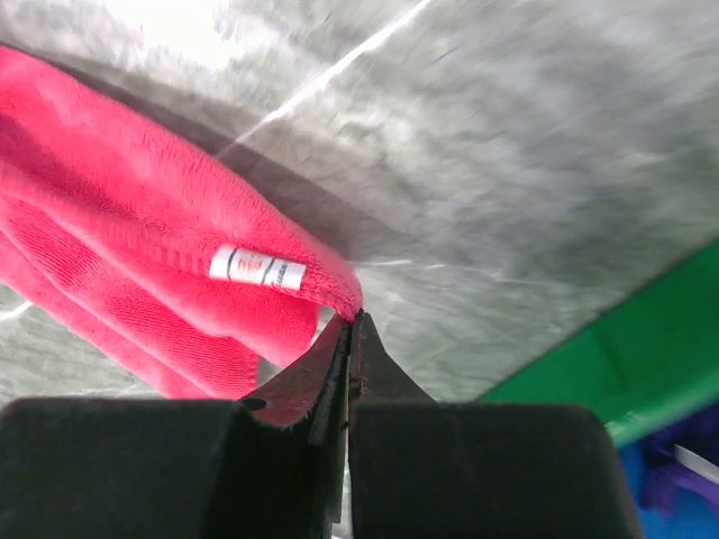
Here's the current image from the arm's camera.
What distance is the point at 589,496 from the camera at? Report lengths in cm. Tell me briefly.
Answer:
The distance from the camera to the point at 589,496 is 2.9 cm.
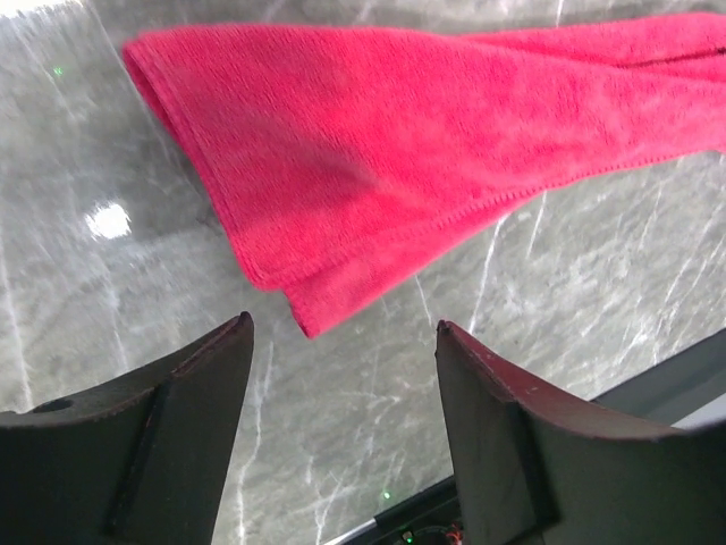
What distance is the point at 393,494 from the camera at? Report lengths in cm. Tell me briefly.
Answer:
The distance from the camera to the point at 393,494 is 34.4 cm.
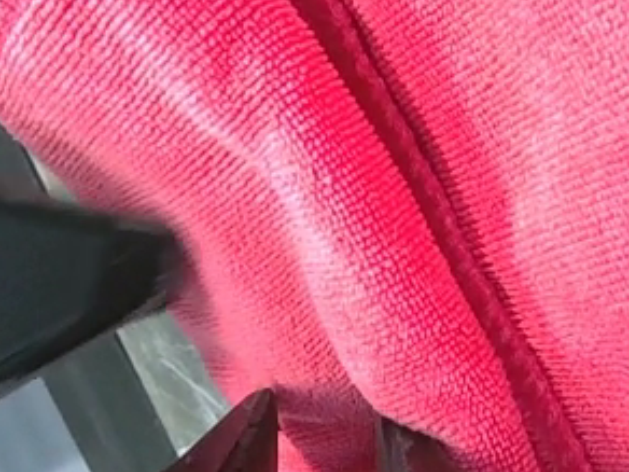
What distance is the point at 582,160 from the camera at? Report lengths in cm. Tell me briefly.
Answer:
The distance from the camera to the point at 582,160 is 10.3 cm.
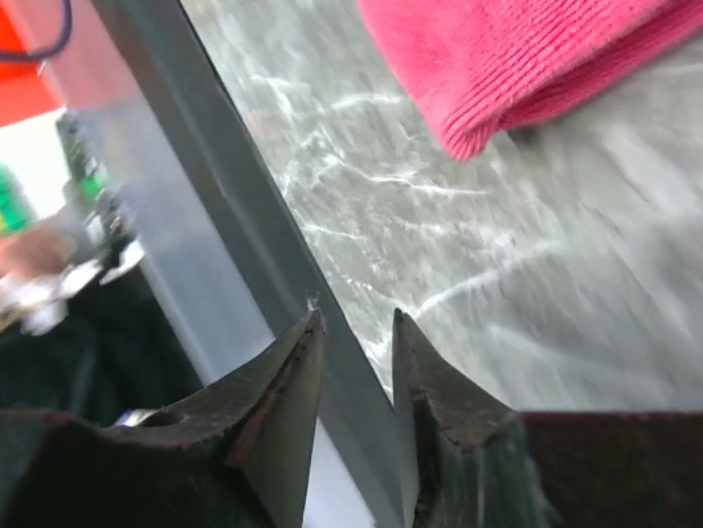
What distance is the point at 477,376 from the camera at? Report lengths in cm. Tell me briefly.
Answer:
The distance from the camera to the point at 477,376 is 19.1 cm.
